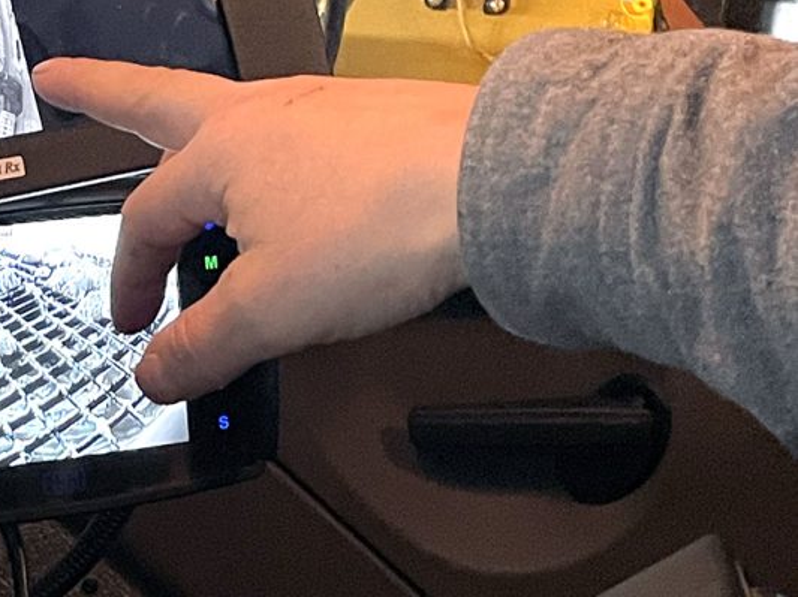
How long is the black handle seen at (553, 439) in reality? -> Looks like 117 millimeters.
Determine the distance from the black handle seen at (553, 439) to the monitor seen at (20, 374). -> I get 244 millimeters.
depth from camera for the black handle seen at (553, 439) -> About 1023 millimeters.
Could you estimate how far the monitor seen at (20, 374) is from the camera? -> Maybe 1009 millimeters.
